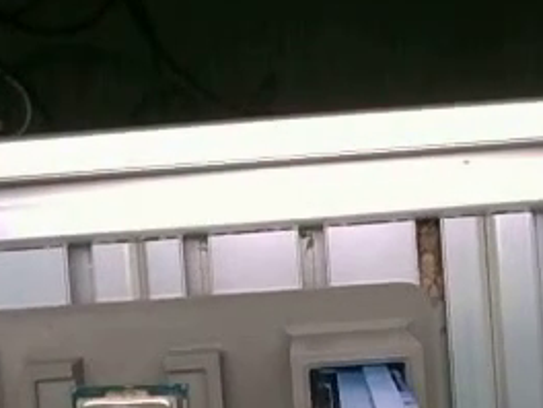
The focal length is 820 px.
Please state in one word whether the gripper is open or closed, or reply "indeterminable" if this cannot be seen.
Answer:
Indeterminable
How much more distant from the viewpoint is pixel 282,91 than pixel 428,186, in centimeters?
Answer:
81.3
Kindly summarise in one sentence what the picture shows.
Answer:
The picture shows part of a grey-beige tray with moulded recesses holding a square chip-like part and a bluish item, next to pale metallic bars and beneath a dark background.
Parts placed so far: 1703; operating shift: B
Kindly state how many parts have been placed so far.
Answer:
So far, 1703 parts have been placed.
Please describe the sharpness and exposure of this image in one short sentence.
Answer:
The image is somewhat blurry, with overexposed pale bars and a very dark area at the top.
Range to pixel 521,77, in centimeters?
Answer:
106.6
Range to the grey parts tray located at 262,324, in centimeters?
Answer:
26.7
